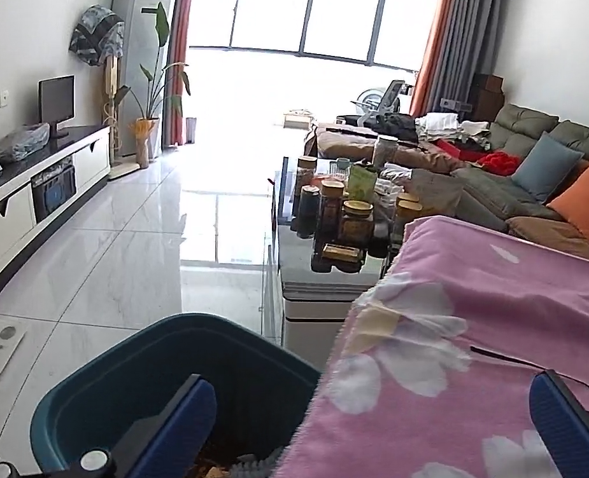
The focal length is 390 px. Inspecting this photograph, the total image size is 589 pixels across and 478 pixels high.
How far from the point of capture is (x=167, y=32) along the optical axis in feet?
8.44

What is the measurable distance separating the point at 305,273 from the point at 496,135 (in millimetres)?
2133

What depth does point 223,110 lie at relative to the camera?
14.055 feet

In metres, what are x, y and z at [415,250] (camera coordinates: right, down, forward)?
(0.108, 0.010, 0.339)

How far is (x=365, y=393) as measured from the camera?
18.6 centimetres

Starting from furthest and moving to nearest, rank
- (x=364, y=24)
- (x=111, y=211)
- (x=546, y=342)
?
(x=364, y=24) > (x=111, y=211) > (x=546, y=342)

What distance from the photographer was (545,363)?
0.21 meters

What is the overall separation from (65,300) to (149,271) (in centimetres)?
39.4

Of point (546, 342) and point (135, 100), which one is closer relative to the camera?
point (546, 342)

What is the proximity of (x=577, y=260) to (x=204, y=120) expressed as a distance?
4044 millimetres

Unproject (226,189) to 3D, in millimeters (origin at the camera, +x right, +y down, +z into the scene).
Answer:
(-446, -318, 2503)

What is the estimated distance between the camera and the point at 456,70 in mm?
2924

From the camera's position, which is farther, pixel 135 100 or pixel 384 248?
pixel 135 100

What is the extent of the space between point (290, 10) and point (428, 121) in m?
2.35

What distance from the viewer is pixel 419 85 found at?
3097mm

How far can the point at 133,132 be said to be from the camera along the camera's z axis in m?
2.76

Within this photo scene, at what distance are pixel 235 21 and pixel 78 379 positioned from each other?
4.45 meters

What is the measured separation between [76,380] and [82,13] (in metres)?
2.82

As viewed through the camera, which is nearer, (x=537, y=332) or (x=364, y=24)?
(x=537, y=332)

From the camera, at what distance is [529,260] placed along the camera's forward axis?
0.35 metres

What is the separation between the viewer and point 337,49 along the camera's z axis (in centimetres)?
406.9

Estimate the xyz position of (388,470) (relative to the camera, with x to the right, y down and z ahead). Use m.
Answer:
(0.036, 0.099, 0.143)

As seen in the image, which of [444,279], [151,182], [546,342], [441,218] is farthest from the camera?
[151,182]
